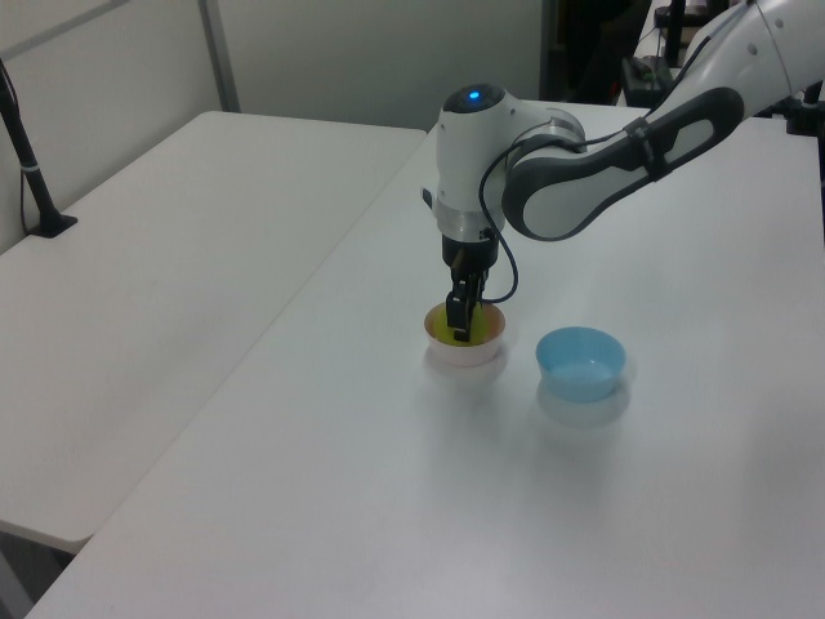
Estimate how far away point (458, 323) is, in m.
1.046
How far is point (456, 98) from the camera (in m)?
0.884
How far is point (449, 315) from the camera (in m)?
1.029
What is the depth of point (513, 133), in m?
0.894
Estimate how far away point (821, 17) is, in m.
0.756
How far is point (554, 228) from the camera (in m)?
0.841
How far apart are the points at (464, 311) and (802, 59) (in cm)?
46.9
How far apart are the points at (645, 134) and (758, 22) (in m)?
0.153
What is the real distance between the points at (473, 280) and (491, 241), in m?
0.068
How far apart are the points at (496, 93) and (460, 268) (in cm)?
23.2
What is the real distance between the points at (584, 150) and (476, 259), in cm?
19.8
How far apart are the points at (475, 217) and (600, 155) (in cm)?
18.4
